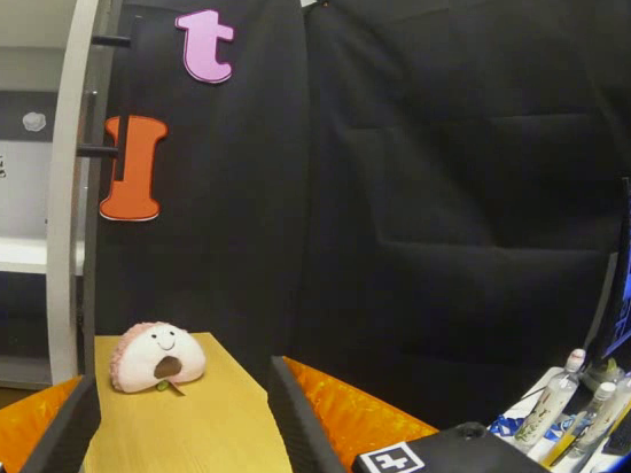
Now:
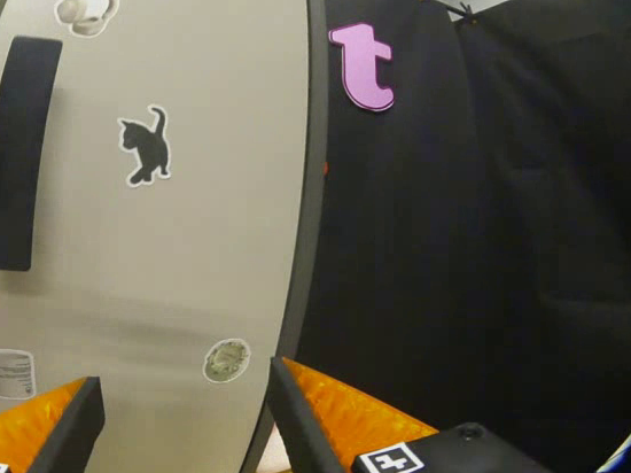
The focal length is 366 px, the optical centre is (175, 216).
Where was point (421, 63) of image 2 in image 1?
[263, 42]
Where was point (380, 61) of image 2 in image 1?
[221, 41]
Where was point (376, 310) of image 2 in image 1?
[221, 251]
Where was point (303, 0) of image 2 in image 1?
[105, 5]
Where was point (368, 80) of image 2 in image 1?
[208, 58]
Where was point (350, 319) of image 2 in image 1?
[197, 260]
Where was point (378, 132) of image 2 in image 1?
[215, 100]
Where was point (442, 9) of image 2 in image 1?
out of view
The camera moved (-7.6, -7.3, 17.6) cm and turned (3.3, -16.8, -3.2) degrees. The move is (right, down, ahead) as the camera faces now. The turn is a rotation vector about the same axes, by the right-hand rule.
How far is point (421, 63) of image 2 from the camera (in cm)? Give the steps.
Same point in image 1: (263, 42)
Lens distortion: too large to triangulate
Depth ≈ 77.7 cm
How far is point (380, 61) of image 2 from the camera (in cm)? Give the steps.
Same point in image 1: (221, 41)
Lens distortion: too large to triangulate
Depth ≈ 78.7 cm
